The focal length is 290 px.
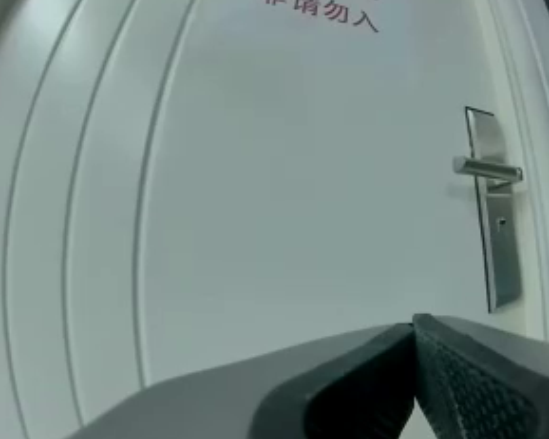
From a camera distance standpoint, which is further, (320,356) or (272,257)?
(272,257)

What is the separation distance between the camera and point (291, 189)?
1.085 ft

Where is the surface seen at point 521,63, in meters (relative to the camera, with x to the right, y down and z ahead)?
(0.441, -0.304, 0.350)

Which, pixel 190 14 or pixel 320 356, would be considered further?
pixel 190 14

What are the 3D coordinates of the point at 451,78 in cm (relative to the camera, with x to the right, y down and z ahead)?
(27.4, -23.8, 37.3)

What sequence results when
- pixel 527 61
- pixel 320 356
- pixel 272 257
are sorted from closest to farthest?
pixel 320 356 < pixel 272 257 < pixel 527 61

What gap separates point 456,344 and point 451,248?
1.042ft

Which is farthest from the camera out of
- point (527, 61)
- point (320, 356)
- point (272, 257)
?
point (527, 61)

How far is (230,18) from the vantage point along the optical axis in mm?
351

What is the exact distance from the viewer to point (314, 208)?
33.0 centimetres

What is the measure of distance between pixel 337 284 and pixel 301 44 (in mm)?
312

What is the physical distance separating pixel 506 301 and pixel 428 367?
0.377 metres

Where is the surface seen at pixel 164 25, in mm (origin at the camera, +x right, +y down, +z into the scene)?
(-159, -232, 342)

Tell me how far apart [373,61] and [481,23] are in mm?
323

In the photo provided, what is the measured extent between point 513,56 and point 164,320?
0.687m

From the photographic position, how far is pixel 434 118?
35.9 centimetres

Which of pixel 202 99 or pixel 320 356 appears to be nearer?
pixel 320 356

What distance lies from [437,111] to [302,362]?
0.415 metres

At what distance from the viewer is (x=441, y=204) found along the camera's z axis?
0.343 meters

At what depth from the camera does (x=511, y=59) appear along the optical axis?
14.00 inches

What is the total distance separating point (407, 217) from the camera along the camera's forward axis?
33.7 centimetres

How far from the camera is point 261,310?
313 mm

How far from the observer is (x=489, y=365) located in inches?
2.31
